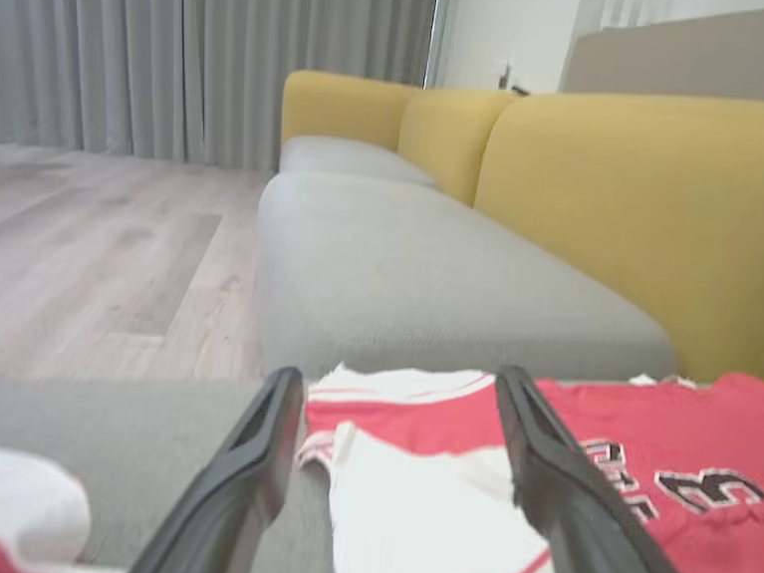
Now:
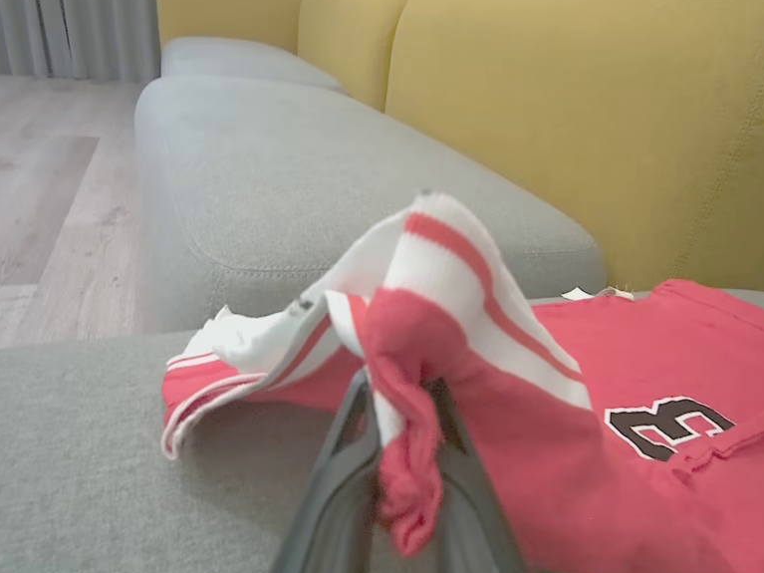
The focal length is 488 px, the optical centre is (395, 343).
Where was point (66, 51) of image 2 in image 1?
[200, 142]
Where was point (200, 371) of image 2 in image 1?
[337, 406]
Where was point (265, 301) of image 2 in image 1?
[367, 361]
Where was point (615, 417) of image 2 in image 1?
[663, 479]
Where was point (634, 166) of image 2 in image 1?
[705, 269]
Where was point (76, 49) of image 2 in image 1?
[209, 140]
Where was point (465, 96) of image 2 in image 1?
[549, 197]
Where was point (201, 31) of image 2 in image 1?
[316, 131]
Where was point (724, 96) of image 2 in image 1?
out of view
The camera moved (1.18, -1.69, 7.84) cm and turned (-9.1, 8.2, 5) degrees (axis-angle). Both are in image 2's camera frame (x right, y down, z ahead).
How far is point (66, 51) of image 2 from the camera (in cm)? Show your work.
Same point in image 1: (200, 142)
Lens distortion: too large to triangulate
Estimated depth ≈ 267.7 cm
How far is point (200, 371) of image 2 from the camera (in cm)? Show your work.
Same point in image 1: (337, 406)
Lens distortion: small
Corrected for the turn = (337, 406) rotated by (9.1, -8.2, -5) degrees = (268, 337)
Parallax in x = 268 - 200 = 68 px
Pixels from centre = 268 - 395 = -127 px
Depth = (focal length * move right - pixels from centre * move ahead) / parallax = (488 * 1.18 - (-127) * 7.84) / 68 = (575.84 - (-995.68)) / 68 = 1571.52 / 68 = 23.1 cm
